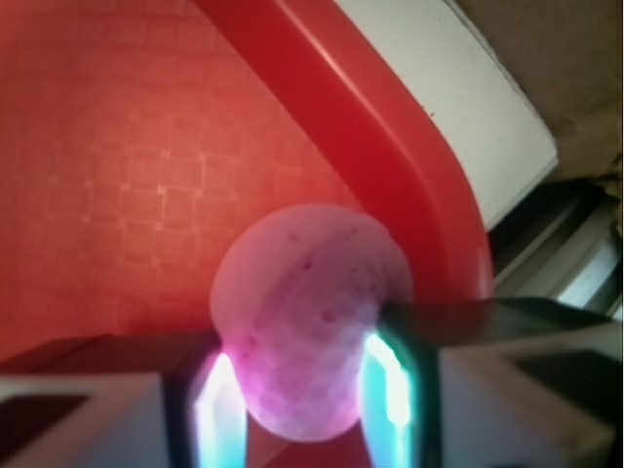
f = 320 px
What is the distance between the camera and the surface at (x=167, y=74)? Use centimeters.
7.4
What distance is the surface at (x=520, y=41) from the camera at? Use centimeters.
8.1
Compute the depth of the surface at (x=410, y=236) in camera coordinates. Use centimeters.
7.0
